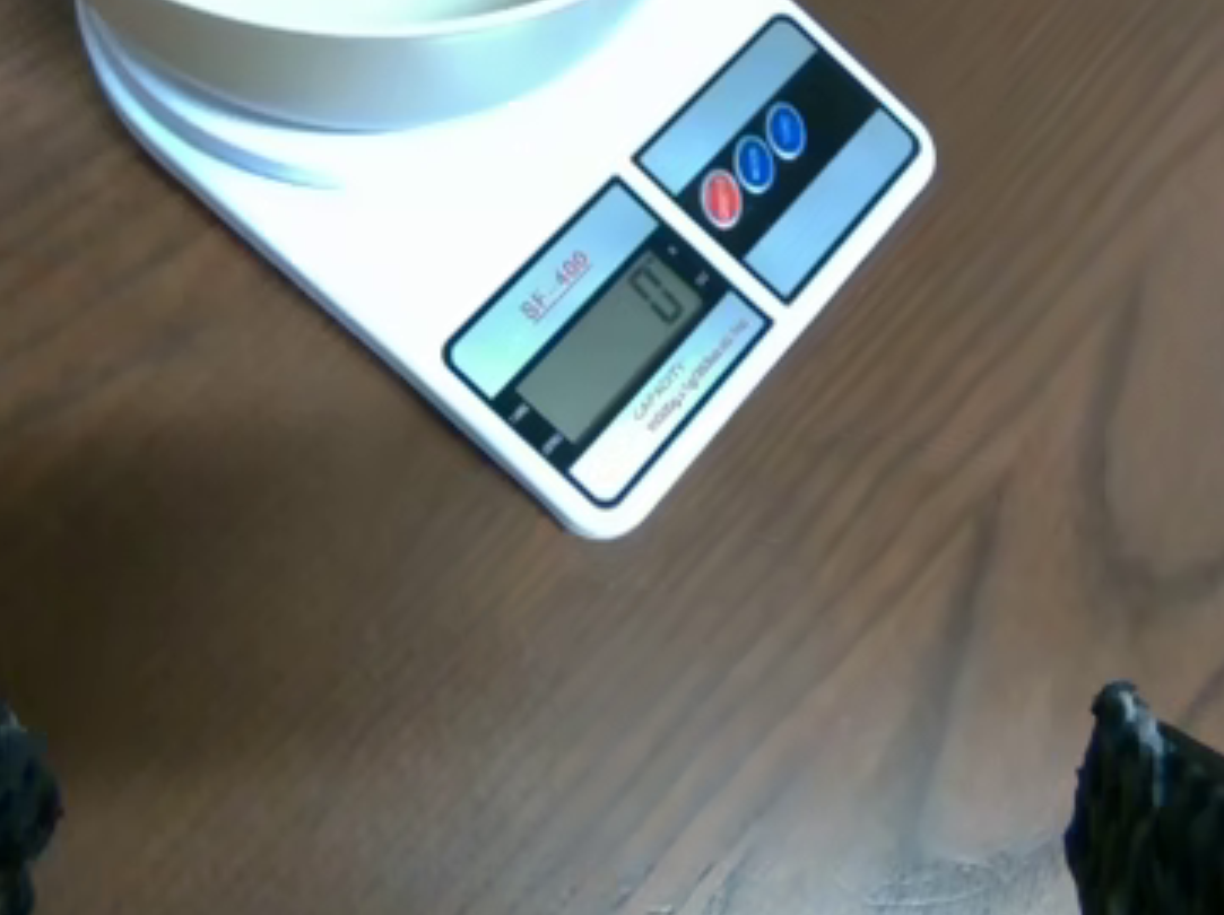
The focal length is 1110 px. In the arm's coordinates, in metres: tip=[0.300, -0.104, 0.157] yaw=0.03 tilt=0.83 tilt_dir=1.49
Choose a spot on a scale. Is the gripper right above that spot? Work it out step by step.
Scale: pixel (581, 249)
Going straight down, the gripper lands at: (479, 799)
Offset right in the picture ~ 0.019 m
Offset up in the picture ~ 0.127 m
Picture right, in the arm's axes = (cos(yaw), sin(yaw)) = (cos(0.03), sin(0.03)) = (1.000, 0.030)
Picture up, in the arm's axes = (-sin(yaw), cos(yaw)) = (-0.030, 1.000)
Move = offset right * picture right + offset up * picture up = 0.019 * (1.000, 0.030) + 0.127 * (-0.030, 1.000) = (0.015, 0.128) m
Goal = tip + move = (0.300, -0.104) + (0.015, 0.128) = (0.315, 0.024) m
Length of the move = sqrt(0.015**2 + 0.128**2) = 0.129 m
Lined up (within 0.02 m)? 0.129 >= 0.02, so no
